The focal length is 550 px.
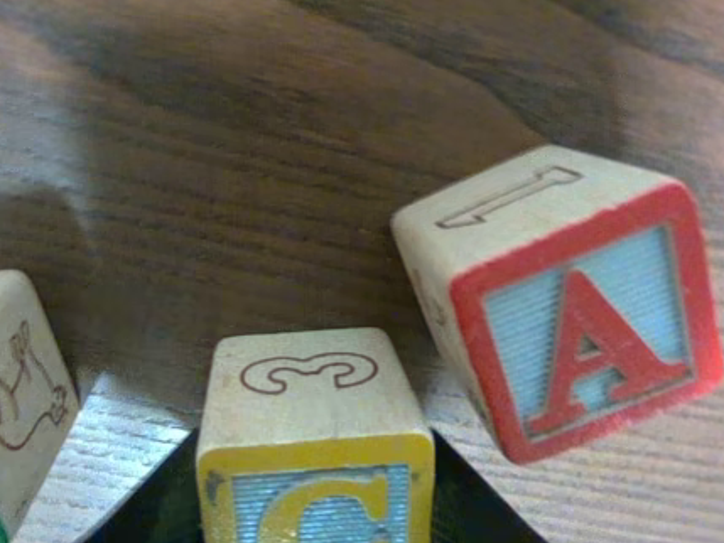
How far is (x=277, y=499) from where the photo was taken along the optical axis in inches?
2.71

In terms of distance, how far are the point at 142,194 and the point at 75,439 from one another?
0.048m

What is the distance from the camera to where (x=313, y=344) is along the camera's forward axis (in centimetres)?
9.0

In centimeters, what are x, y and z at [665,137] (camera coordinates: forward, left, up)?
(9.4, -4.9, 2.2)

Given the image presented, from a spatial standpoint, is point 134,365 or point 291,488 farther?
point 134,365

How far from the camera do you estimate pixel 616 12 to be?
85mm

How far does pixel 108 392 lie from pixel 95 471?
0.018 metres

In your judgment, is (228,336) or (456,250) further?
(228,336)

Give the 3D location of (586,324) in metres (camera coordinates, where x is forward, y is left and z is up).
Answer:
(0.067, -0.026, -0.006)

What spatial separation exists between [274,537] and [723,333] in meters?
0.091

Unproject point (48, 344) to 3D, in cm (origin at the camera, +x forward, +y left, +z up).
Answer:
(8.4, 5.1, -1.2)

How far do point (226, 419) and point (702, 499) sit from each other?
0.108 m

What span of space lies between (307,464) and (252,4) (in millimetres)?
63

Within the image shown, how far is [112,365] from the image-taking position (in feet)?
0.299

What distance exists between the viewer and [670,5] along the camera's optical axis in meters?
0.086

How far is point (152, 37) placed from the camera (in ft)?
0.247

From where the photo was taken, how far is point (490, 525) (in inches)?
2.60

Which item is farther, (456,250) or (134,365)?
(134,365)

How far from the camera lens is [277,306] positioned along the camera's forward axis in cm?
9.3

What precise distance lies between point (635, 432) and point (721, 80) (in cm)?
6.6

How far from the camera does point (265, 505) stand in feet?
0.226
